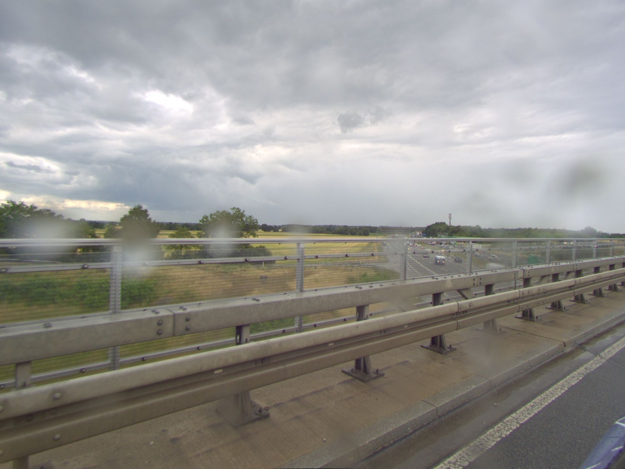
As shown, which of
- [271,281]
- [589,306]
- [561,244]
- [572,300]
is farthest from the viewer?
[271,281]

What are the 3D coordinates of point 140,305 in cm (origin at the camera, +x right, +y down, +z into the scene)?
(-2581, 1023, 5848)

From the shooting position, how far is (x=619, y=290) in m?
9.25

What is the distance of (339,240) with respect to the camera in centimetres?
496

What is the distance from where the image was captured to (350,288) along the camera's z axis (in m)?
55.1

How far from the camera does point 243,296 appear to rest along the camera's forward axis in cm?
5578

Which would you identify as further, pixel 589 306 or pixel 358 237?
pixel 589 306

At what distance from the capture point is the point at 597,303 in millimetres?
7723

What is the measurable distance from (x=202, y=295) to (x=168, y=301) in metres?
5.39

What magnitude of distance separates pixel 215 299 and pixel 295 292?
11.5 meters

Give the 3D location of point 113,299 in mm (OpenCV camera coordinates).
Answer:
(-31390, 9822, 61546)

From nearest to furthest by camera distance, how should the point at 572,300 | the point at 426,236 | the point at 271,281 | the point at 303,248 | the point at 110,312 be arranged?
the point at 303,248 → the point at 426,236 → the point at 572,300 → the point at 110,312 → the point at 271,281

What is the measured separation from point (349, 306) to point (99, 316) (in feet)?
114

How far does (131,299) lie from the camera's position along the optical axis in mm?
60398

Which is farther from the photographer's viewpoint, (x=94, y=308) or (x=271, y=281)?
(x=271, y=281)

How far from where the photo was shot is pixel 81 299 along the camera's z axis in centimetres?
6229

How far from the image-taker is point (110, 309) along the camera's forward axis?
192 feet

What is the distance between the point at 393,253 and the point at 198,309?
161 feet

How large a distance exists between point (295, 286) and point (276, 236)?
5938 cm

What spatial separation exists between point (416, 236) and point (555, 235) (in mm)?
6021

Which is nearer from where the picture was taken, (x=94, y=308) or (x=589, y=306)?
(x=589, y=306)

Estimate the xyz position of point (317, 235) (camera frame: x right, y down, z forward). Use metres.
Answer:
(0.06, 0.01, 4.68)

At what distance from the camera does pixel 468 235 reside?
702 cm
